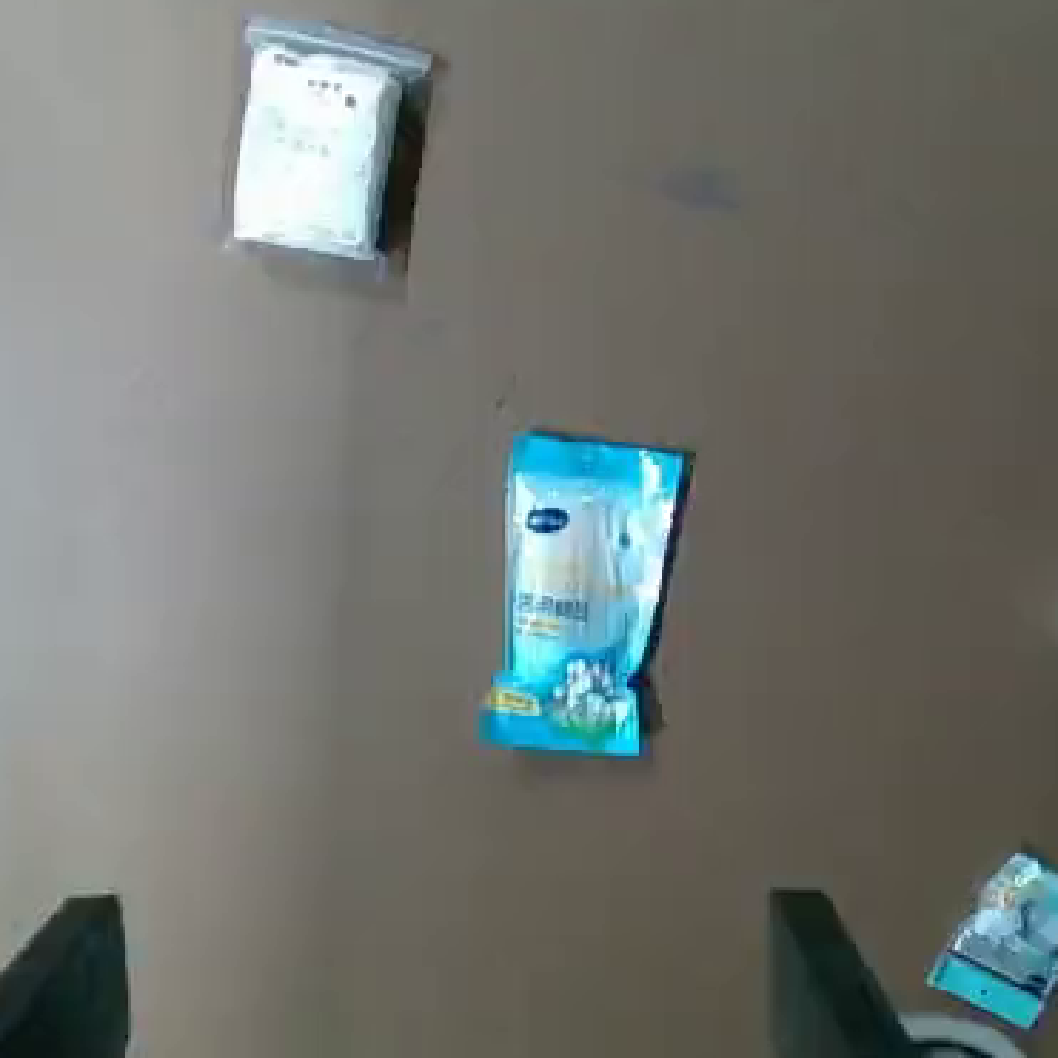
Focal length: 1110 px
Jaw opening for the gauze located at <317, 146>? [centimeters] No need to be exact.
9 cm
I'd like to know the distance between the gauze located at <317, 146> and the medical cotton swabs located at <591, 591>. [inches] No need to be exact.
11 in
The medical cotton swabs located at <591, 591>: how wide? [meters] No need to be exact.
0.09 m
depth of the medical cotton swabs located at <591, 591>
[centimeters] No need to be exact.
61 cm
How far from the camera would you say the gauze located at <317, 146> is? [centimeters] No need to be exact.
55 cm
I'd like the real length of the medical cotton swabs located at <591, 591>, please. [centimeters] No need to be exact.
17 cm
